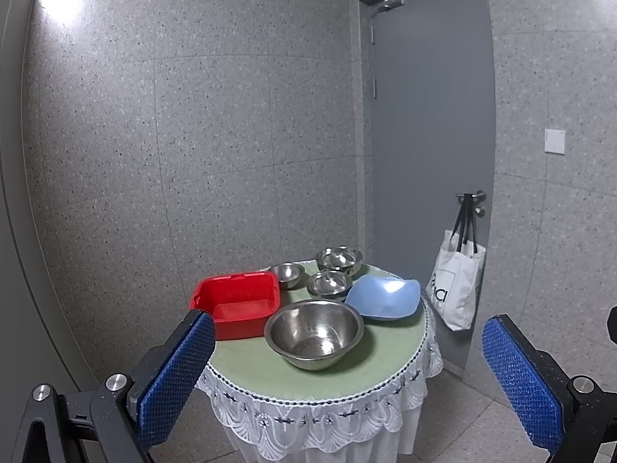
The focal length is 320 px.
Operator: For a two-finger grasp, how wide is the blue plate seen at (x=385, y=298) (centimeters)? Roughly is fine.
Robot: Approximately 21cm.
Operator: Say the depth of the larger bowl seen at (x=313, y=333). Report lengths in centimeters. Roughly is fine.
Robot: That's 81cm.
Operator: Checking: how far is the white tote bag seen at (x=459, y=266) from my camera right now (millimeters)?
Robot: 1521mm from the camera.
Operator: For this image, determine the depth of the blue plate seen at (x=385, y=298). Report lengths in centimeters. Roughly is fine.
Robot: Roughly 92cm.
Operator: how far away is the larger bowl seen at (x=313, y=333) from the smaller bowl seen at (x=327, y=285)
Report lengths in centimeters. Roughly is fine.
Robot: ~18cm
